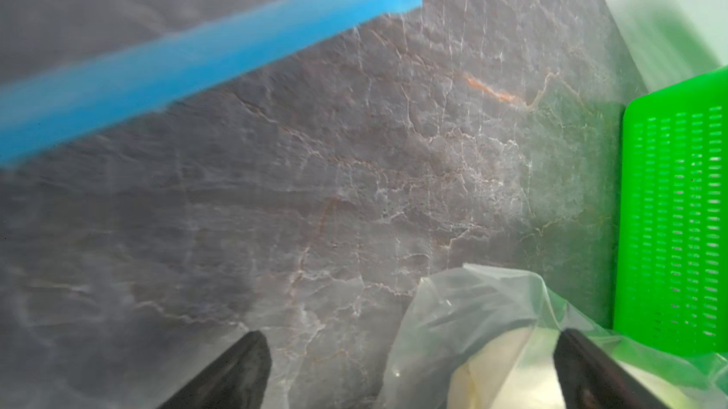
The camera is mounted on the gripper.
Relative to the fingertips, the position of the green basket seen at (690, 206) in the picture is higher.
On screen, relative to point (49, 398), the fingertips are higher.
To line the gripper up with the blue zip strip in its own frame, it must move 2.9 inches up.
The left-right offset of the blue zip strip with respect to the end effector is 2.7 inches left.
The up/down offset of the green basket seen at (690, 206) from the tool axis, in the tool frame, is 2.2 inches down.
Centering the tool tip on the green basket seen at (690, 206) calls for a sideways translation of 10.6 inches right.
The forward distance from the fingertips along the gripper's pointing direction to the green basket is 6.9 inches.
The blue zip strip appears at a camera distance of 2.3 inches.
